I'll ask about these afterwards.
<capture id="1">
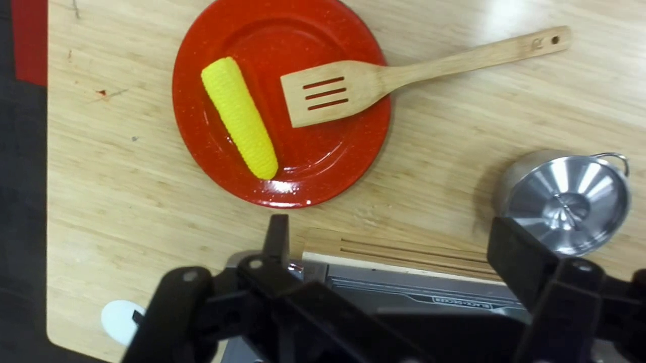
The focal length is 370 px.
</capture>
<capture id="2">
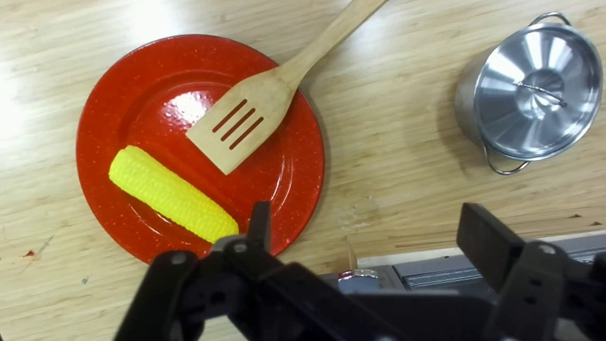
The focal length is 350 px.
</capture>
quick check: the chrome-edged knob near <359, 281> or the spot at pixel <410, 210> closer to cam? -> the chrome-edged knob near <359, 281>
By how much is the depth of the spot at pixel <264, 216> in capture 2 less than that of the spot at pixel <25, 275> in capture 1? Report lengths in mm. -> 1631 millimeters
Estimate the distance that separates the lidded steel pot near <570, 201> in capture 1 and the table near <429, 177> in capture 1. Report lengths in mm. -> about 147 millimeters
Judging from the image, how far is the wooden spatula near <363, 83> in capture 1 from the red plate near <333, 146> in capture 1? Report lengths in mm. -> about 88 millimeters
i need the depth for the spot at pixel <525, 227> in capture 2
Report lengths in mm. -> about 383 millimeters
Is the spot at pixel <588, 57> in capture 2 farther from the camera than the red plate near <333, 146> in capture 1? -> no
